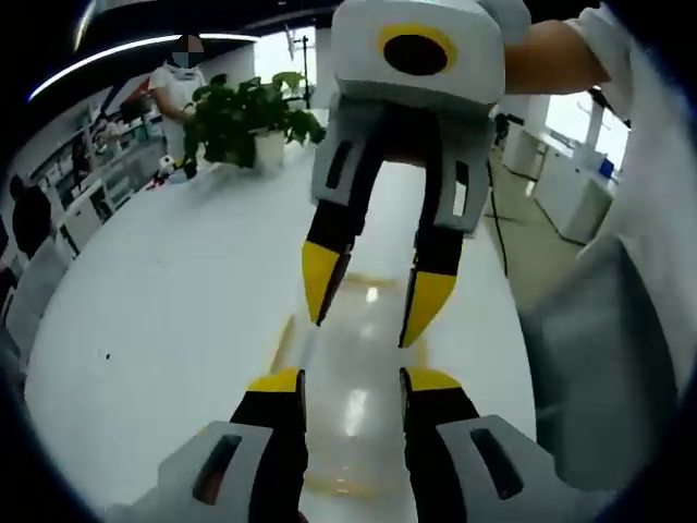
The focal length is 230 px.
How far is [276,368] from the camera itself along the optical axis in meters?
0.22

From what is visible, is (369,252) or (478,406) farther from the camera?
(369,252)

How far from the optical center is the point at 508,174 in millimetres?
2724

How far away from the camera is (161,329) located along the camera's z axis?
0.758 feet

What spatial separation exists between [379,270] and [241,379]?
0.22m

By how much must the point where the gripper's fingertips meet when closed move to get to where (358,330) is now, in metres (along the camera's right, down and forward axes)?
(0.008, 0.026, 0.128)

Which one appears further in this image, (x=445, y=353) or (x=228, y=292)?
(x=228, y=292)

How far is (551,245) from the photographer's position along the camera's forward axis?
1640 millimetres

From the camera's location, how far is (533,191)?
2427 millimetres

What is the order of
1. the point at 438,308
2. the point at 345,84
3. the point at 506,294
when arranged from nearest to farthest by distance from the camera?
1. the point at 345,84
2. the point at 438,308
3. the point at 506,294

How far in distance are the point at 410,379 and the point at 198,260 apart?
0.37 meters

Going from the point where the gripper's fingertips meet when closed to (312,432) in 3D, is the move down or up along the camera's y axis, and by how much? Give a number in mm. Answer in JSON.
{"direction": "down", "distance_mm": 108}

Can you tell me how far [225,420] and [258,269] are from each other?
0.21 meters

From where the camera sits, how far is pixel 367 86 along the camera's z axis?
85 millimetres

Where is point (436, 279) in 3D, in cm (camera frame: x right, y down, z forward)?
(4.4, 0.9, 11.8)

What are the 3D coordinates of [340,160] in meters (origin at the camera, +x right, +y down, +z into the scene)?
(-0.007, -0.054, 0.114)

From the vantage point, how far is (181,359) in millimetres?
208

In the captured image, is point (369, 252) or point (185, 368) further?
point (369, 252)

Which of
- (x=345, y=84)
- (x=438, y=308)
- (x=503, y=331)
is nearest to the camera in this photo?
(x=345, y=84)

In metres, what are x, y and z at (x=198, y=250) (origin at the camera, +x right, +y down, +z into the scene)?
(-0.277, -0.022, 0.345)

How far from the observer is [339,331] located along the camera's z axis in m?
0.25

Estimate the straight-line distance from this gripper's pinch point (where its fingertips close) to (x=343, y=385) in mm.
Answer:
110

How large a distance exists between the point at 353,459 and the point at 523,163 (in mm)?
3796

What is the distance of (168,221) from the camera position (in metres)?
0.42

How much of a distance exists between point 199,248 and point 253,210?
0.13 m

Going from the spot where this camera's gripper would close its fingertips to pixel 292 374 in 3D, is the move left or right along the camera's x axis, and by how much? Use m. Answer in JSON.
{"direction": "left", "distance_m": 0.027}

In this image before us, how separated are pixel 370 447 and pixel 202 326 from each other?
243mm
